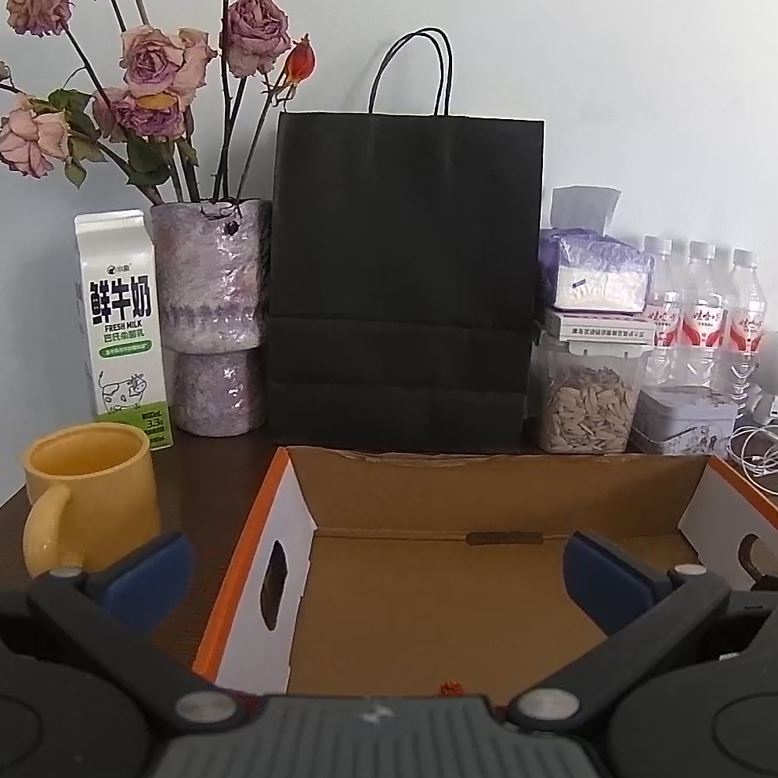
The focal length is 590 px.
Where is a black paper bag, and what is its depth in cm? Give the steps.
Location: (406, 269)
Edge pixels: (271, 230), (536, 247)
Size in the image = √((536 - 271)² + (247 - 230)²) = 266 px
Physical size ≈ 24.6 cm
Depth = focal length · physical size / size in the image = 590 · 24.6 / 266 = 54.6 cm
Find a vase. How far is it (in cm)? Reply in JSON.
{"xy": [209, 308], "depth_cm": 53.7}
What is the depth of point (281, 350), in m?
0.564
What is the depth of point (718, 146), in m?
0.576
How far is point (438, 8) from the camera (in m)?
0.545
